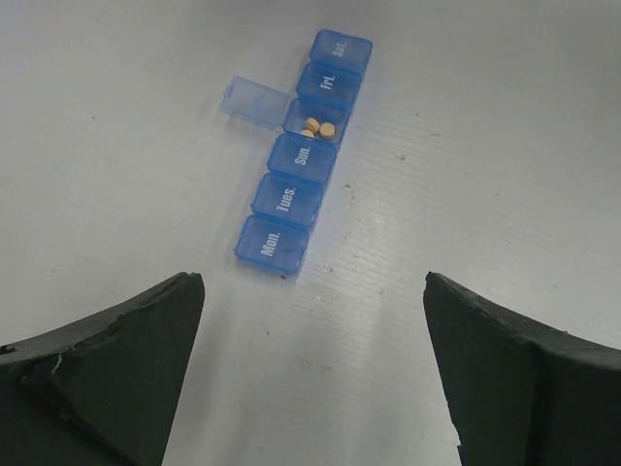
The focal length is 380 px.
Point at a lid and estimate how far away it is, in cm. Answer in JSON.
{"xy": [250, 101], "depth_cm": 24.4}
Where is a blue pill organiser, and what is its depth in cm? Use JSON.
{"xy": [301, 157], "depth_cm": 23.4}
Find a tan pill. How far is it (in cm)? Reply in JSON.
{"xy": [326, 130], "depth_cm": 24.1}
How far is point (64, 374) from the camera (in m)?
0.069
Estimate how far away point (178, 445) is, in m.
0.210
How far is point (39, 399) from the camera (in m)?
0.063
